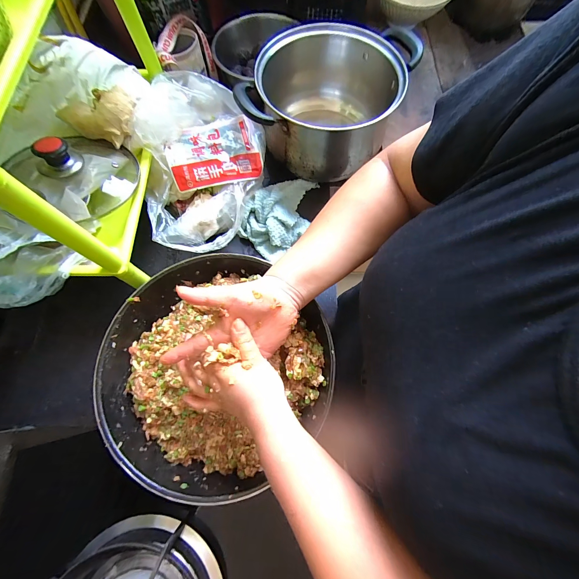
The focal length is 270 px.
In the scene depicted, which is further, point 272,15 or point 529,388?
point 272,15

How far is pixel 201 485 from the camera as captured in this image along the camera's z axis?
32.7 centimetres

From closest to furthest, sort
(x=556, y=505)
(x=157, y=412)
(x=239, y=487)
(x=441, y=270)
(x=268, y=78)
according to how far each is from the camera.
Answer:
(x=556, y=505), (x=441, y=270), (x=239, y=487), (x=157, y=412), (x=268, y=78)

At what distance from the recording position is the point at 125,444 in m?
0.336

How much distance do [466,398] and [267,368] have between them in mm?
179

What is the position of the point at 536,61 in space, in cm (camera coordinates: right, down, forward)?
(15.5, -14.3, 16.8)

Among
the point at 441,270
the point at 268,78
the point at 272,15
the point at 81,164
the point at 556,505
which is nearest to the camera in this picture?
the point at 556,505

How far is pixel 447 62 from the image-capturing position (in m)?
0.624

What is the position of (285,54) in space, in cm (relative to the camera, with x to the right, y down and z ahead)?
(-0.8, -44.8, 50.7)

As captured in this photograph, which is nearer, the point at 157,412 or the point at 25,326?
the point at 157,412

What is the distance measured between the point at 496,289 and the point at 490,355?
38mm

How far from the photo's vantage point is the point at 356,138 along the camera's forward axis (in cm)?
44.2

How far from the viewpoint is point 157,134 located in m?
0.436

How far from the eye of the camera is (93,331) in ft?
1.575

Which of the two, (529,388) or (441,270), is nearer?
(529,388)

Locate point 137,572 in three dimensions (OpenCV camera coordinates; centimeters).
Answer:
(-20.0, 37.2, 35.0)

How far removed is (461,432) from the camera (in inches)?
6.00

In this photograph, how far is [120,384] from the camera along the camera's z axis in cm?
37.7

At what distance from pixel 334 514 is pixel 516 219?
249mm

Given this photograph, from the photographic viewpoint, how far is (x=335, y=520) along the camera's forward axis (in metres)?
0.212

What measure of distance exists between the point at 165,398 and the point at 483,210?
1.298ft

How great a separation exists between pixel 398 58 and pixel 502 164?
0.447 metres

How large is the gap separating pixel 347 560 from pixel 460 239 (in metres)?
0.245
